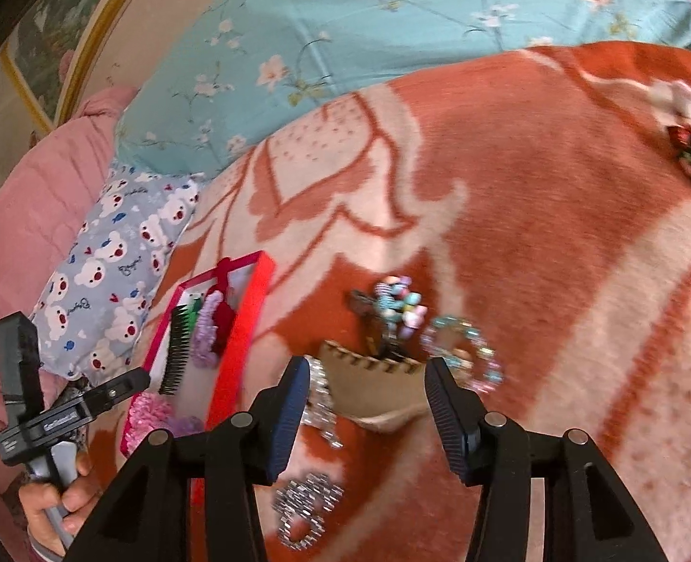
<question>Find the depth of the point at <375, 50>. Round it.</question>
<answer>0.35 m</answer>
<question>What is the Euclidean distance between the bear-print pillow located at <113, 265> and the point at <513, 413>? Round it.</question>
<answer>0.65 m</answer>
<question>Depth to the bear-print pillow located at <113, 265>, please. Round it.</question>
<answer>0.46 m</answer>
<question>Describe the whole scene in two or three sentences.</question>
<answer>A black two-jawed gripper reaches over a bed covered with an orange-red and cream blanket, where beaded jewellery and a small tan pouch-like item lie. To the left is an open red and pink box holding a black comb and fluffy hair accessories, with a hand gripping a dark device nearby. Pillows and floral turquoise bedding are in the background.</answer>
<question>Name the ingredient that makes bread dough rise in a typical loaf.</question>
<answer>Yeast</answer>
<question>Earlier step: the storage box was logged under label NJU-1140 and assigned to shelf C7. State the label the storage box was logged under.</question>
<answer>NJU-1140</answer>
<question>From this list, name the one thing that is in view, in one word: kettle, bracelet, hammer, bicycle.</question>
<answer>Bracelet</answer>
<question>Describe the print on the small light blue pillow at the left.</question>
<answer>It is printed with white cartoon bear faces.</answer>
